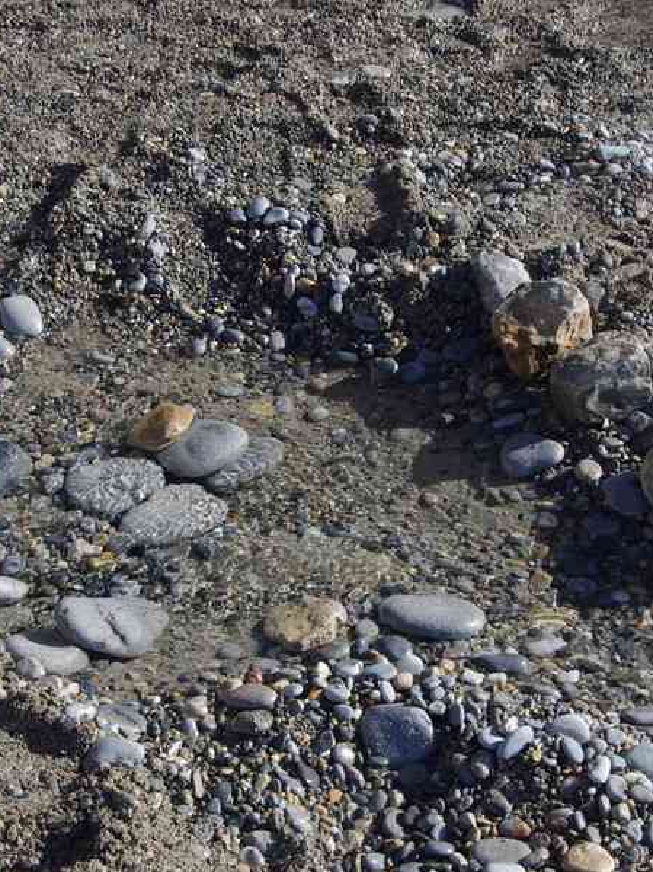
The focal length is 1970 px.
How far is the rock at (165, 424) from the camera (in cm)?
262.5
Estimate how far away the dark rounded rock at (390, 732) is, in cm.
209.7
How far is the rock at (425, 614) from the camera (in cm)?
231.6
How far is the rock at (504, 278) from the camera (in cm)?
272.4
